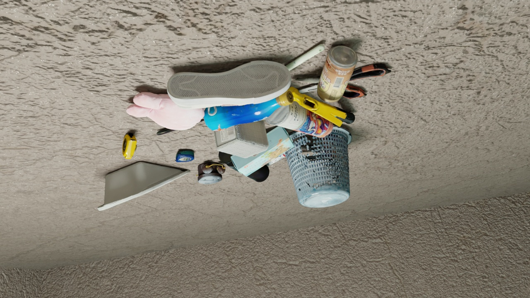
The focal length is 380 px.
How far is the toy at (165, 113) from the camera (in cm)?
83.3
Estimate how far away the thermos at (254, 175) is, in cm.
121.7
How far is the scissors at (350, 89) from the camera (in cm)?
86.6
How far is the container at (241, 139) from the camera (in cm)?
95.6
